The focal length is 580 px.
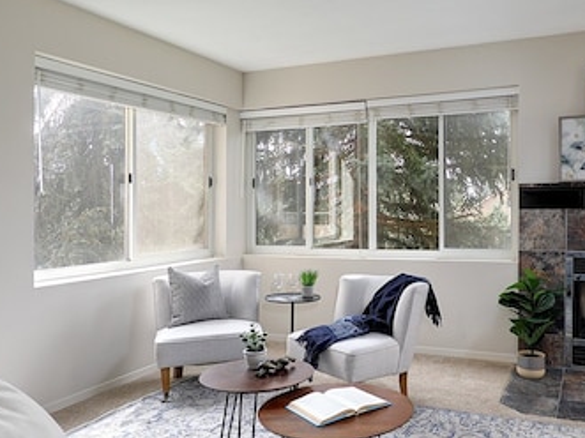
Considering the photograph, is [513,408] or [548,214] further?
[548,214]

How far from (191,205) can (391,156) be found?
71.9 inches

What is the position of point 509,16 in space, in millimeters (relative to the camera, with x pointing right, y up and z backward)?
(1492, 1376, -3904)

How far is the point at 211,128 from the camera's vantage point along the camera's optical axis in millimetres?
5569

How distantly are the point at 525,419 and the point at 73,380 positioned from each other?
2.88 meters

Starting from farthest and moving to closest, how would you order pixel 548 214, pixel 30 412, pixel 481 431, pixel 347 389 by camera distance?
pixel 548 214, pixel 481 431, pixel 347 389, pixel 30 412

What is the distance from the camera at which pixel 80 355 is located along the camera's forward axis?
3.96m

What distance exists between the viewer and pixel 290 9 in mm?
3924

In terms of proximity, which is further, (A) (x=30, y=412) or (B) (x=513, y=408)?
(B) (x=513, y=408)

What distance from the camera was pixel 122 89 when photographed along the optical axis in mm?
4471

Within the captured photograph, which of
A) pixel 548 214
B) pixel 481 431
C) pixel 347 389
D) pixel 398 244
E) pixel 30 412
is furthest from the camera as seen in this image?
pixel 398 244

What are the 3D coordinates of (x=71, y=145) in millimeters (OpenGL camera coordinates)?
(-1465, 478, -4202)

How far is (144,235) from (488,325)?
9.35 ft

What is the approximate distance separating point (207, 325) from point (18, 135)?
5.28 ft

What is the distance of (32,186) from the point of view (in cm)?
376

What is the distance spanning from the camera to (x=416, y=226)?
194 inches

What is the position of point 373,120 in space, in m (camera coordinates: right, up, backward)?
(0.74, 0.86, -5.14)

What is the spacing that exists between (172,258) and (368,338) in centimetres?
213

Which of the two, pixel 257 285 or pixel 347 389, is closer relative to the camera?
pixel 347 389

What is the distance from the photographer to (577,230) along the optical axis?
4104 mm

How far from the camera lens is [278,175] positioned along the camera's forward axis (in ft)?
18.6

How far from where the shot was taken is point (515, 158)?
4.51m

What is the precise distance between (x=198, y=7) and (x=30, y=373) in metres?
2.50
